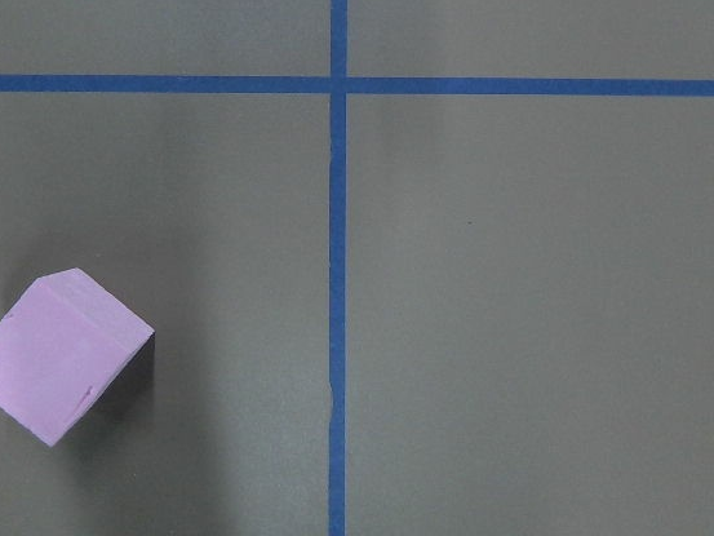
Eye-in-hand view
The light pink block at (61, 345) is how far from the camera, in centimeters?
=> About 29 cm from the camera.
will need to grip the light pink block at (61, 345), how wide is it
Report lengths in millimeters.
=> 80 mm, roughly.
